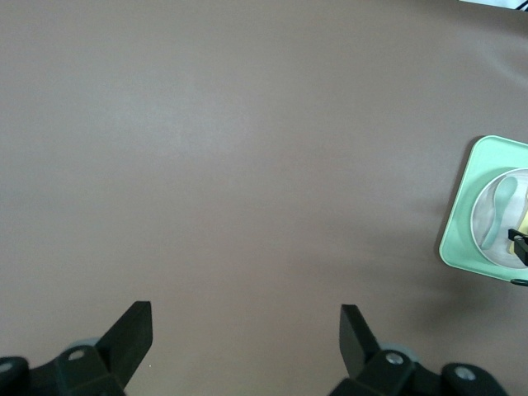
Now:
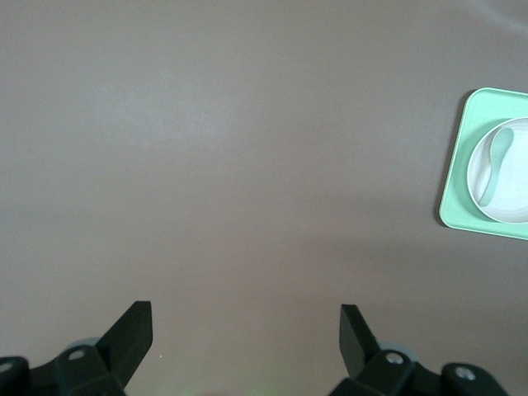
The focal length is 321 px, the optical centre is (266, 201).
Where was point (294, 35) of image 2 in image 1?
[316, 67]
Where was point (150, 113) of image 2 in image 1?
[169, 124]
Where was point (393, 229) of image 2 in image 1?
[394, 262]
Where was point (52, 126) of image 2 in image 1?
[73, 127]
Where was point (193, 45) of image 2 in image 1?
[219, 65]
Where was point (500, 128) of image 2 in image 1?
[505, 176]
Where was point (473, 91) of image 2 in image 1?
[480, 137]
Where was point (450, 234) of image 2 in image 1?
[447, 272]
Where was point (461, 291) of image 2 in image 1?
[455, 330]
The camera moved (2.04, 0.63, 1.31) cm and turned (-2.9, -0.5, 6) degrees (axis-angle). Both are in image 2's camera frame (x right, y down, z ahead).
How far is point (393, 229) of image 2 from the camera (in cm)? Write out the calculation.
In image 1: (394, 262)
Lens distortion: small
With the camera's turn undone = (394, 262) rotated by (2.9, 0.5, -6) degrees = (401, 232)
Disparity in x = 401 − 393 = 8 px, too small to triangulate
Depth ≈ 62.7 cm
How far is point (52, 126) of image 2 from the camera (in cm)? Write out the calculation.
In image 1: (73, 127)
Lens distortion: small
With the camera's turn undone = (73, 127) rotated by (2.9, 0.5, -6) degrees = (67, 131)
Disparity in x = 67 − 52 = 15 px
Pixels from centre = 67 − 266 = -199 px
Depth = (focal length × move right − pixels from centre × move ahead) ÷ disparity = (321 × 2.04 − (-199) × 1.31) ÷ 15 = (654.84 − (-260.69)) ÷ 15 = 915.53 ÷ 15 = 61.0 cm
